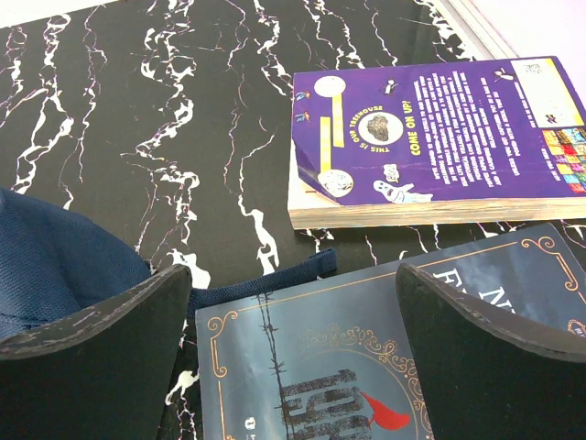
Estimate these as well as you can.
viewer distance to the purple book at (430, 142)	23 cm
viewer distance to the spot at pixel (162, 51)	35 cm
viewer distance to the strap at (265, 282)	21 cm
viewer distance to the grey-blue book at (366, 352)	18 cm
